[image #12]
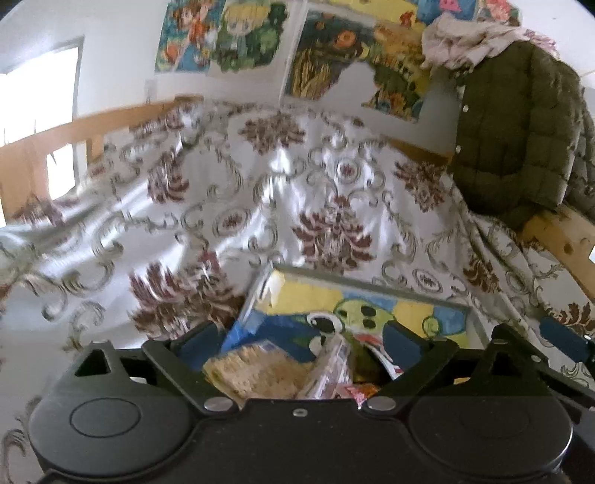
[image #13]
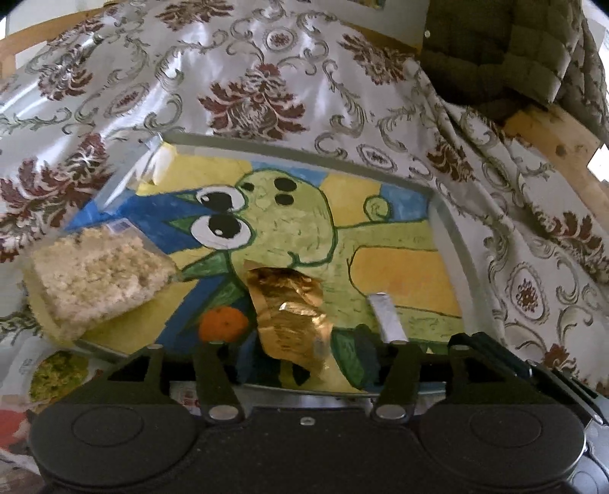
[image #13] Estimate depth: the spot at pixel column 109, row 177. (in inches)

around 8.8 in

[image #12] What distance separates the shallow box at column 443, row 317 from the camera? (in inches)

around 16.2 in

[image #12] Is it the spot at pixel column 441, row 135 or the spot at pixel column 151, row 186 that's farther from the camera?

the spot at pixel column 441, row 135

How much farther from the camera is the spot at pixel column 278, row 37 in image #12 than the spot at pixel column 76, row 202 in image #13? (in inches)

23.8 in

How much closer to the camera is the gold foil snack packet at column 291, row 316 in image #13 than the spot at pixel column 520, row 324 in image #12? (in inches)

6.9 in

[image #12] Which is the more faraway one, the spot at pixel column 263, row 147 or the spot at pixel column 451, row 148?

the spot at pixel column 451, row 148

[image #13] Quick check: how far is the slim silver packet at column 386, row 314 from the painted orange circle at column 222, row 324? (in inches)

around 5.1 in

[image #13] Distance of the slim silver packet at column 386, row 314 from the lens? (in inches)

around 8.9 in

